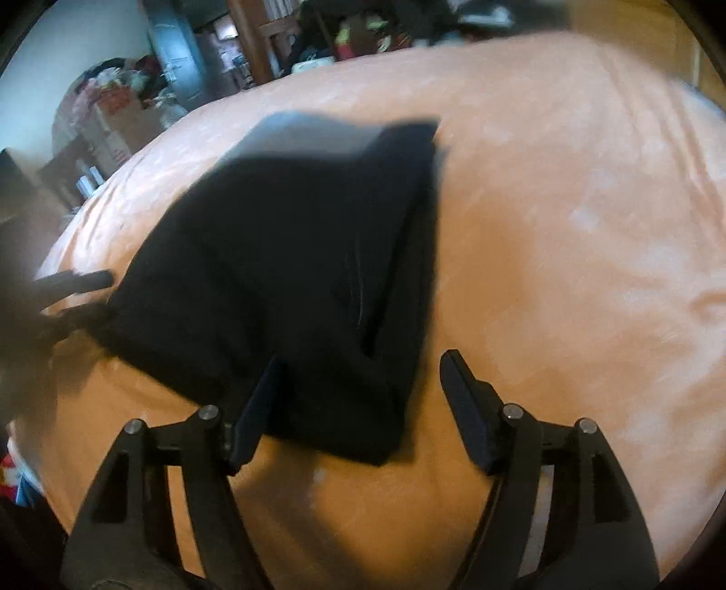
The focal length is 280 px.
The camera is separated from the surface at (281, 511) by 7.6 centimeters.
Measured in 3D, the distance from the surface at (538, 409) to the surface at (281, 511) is 10.5 centimeters.
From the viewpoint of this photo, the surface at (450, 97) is 30.6 centimeters away.
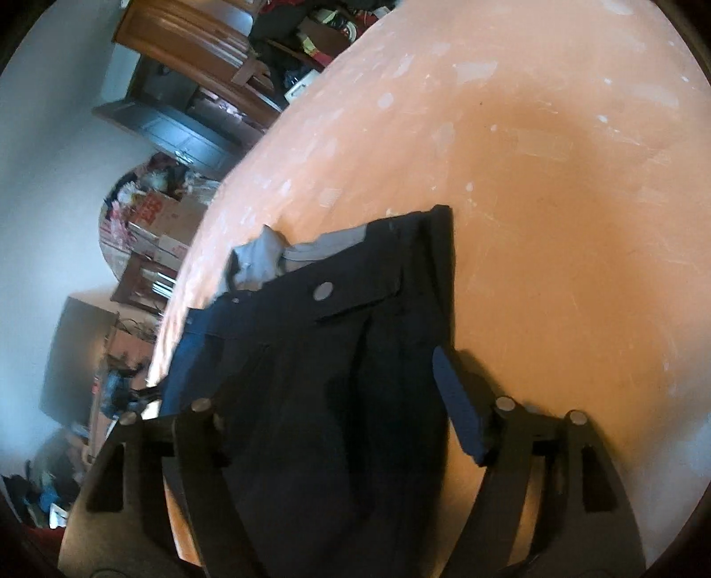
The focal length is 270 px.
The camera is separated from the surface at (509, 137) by 10.8 centimeters.
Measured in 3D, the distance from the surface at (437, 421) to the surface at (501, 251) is 7.2 centimeters.
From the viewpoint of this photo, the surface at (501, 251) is 9.8 centimeters away.
